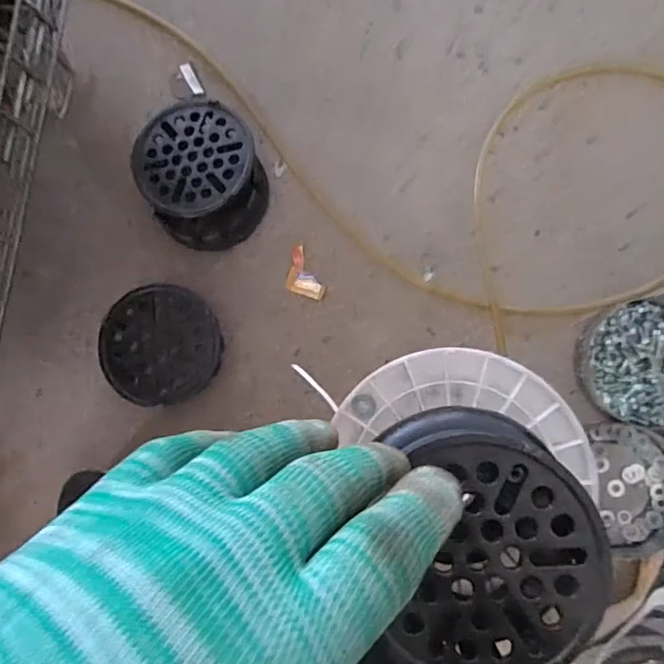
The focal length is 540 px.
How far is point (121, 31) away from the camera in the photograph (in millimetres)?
641

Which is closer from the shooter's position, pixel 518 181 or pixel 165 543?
pixel 165 543

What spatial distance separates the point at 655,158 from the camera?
1.960ft

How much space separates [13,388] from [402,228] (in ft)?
1.558

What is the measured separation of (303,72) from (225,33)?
0.358ft

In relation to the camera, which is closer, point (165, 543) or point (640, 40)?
point (165, 543)

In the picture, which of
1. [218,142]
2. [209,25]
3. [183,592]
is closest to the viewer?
[183,592]

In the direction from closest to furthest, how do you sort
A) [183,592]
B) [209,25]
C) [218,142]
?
[183,592], [218,142], [209,25]

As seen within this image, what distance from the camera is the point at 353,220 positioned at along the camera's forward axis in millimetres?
615

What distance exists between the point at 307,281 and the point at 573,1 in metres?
0.433

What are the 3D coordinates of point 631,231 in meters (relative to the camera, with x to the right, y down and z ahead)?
(0.328, -0.110, 0.596)

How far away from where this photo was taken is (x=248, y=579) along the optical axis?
125 millimetres

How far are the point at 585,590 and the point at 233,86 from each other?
0.609 m

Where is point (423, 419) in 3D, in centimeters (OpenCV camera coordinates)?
(5.9, 5.7, 35.3)

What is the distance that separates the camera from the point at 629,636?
19.52 inches

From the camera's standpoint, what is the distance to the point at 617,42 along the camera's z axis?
60.5 centimetres

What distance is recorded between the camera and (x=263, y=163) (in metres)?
0.627

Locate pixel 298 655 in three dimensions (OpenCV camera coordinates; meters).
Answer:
(-0.007, 0.069, 0.117)

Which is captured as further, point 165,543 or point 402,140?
point 402,140

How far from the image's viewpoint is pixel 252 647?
0.113 metres

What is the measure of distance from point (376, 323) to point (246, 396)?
17.1cm

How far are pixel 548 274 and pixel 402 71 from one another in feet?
0.933

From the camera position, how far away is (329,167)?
622 millimetres
